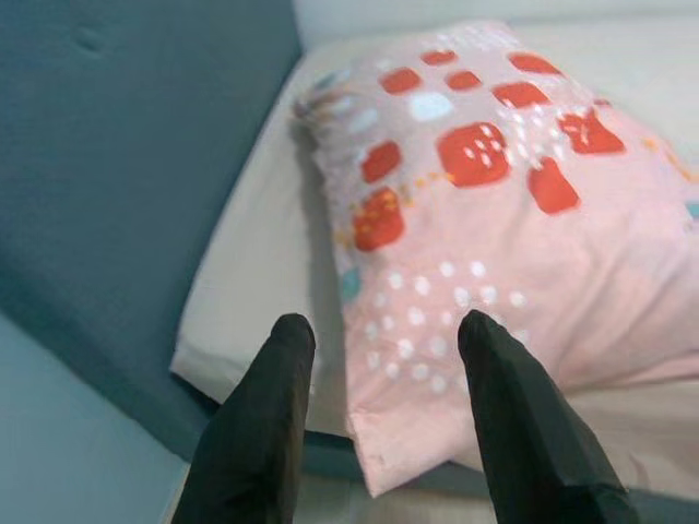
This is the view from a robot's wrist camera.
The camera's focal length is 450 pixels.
Seen from the camera, the spot at pixel (297, 237) lies further off than the spot at pixel (72, 95) by about 7.7 inches.
From the pillow at (481, 219) to the spot at pixel (431, 293) it is 3.0 inches.
Of the spot at pixel (471, 100) and the pillow at (481, 219), the more distant from the viewpoint is the spot at pixel (471, 100).
In the comparison between the spot at pixel (518, 192) and the spot at pixel (531, 66), the closer to the camera is the spot at pixel (518, 192).
In this image, the depth of the spot at pixel (447, 64) is roughly 21.2 inches.
